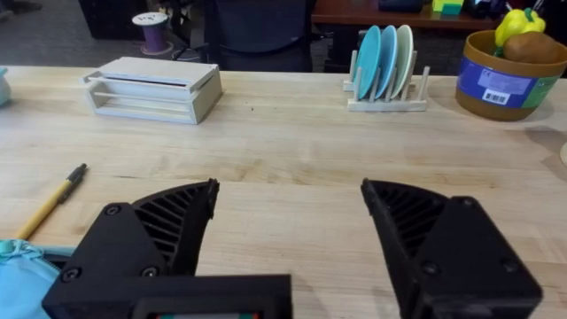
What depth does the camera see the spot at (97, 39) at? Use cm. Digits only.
301.6
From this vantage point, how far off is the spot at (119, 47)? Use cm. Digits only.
288.8
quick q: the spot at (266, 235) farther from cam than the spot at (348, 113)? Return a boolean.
false
